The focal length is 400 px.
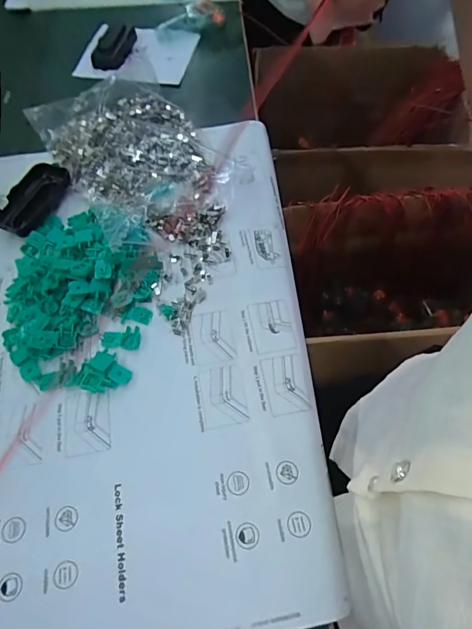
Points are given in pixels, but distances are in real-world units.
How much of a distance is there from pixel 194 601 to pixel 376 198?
63.1 cm

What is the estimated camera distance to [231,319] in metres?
0.44

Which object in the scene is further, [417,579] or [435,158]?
[435,158]

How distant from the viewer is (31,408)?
40.0 cm

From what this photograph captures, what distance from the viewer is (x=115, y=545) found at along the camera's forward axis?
34.2cm

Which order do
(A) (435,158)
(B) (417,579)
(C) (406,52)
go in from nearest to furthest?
(B) (417,579), (A) (435,158), (C) (406,52)

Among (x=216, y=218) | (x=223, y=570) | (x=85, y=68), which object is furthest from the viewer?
(x=85, y=68)

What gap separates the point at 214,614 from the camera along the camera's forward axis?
1.043 ft

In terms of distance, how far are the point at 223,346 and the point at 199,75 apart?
1.544 ft

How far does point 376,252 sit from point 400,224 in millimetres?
82

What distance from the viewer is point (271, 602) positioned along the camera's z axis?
1.044 ft

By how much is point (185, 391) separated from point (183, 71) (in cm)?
53.0

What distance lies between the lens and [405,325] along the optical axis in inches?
34.57

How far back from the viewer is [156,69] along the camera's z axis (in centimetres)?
62.5

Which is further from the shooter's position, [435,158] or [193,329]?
[435,158]

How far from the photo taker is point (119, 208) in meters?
0.49

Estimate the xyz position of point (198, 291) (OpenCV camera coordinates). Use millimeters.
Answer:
(-42, -26, 455)

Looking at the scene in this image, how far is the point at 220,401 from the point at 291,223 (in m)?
0.43

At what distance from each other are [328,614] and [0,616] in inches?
10.32

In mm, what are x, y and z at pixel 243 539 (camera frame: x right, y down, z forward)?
(6, 192, 340)

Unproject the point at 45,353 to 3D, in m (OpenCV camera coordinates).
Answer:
(-0.194, 0.039, 0.407)

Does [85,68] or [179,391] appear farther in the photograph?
[85,68]

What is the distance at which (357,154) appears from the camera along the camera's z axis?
78.4cm
